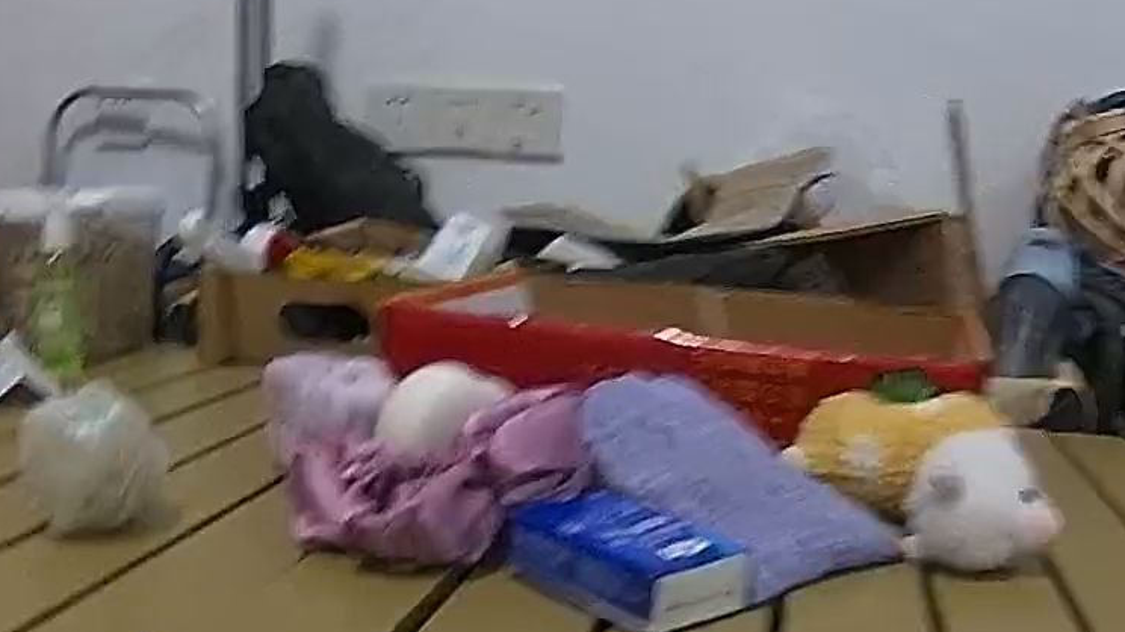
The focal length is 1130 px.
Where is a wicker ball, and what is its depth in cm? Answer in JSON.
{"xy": [1122, 191], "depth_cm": 105.8}
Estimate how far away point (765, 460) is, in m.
0.47
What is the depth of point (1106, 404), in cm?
72.9
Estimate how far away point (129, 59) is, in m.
1.44
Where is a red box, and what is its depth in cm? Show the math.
Pixel: (770, 354)
Edge pixels: (378, 334), (981, 384)
Apparent span = √((981 − 378)² + (384 − 334)²) = 605 px
Physical span ≈ 32.1 cm
Distance from the camera = focal length × physical span / apparent span = 1130 × 32.1 / 605 = 60.0 cm
